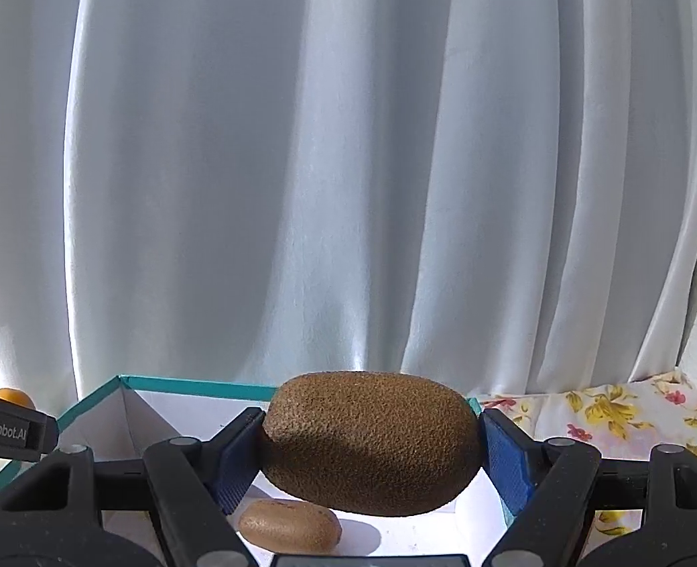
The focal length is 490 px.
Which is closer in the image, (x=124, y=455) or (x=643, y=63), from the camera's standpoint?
(x=124, y=455)

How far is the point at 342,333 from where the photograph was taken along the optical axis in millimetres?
492

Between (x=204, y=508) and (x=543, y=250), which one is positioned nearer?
(x=204, y=508)

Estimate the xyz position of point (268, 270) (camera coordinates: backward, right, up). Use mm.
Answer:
(-472, -76, 12)

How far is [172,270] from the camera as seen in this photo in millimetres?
449

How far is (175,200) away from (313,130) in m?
0.14

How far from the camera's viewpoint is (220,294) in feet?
1.54

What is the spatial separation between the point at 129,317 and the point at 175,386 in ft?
0.41

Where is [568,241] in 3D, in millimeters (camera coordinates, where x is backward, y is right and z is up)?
(-479, 226, 45)

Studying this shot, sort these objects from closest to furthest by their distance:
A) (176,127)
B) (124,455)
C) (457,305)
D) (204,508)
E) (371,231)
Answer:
(204,508)
(124,455)
(176,127)
(371,231)
(457,305)

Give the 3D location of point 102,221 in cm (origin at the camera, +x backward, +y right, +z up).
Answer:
(-41.0, -22.2, 5.6)

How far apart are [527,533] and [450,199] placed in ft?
1.38

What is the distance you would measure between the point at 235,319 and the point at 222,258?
0.206 feet

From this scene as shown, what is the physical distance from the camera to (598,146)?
0.45 meters

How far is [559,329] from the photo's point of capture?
1.686 ft

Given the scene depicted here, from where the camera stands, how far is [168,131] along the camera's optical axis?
408 millimetres

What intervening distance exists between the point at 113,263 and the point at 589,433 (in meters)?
0.50

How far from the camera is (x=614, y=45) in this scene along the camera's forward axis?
40.9 cm

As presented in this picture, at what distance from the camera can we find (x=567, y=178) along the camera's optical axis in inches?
18.01

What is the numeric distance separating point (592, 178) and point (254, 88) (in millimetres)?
339

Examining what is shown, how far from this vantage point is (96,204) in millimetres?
402

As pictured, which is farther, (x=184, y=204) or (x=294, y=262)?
(x=294, y=262)

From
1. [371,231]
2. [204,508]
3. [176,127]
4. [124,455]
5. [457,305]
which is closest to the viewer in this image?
[204,508]
